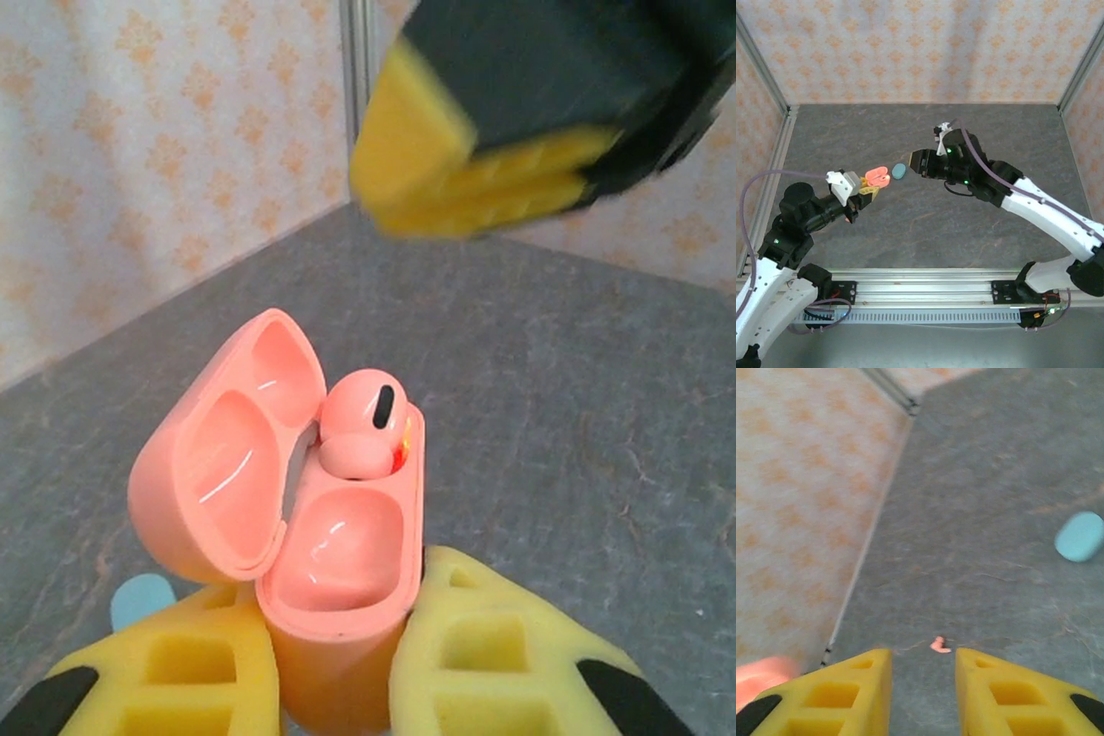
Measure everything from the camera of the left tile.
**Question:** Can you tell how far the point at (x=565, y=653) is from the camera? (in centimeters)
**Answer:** 6.2 cm

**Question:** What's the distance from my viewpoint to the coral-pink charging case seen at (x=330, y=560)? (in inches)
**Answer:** 3.2 in

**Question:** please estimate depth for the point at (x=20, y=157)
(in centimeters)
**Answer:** 56.4 cm

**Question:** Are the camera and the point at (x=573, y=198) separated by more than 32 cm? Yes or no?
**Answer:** no

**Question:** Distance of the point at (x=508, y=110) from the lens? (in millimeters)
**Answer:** 136 mm

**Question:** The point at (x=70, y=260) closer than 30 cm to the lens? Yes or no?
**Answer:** no

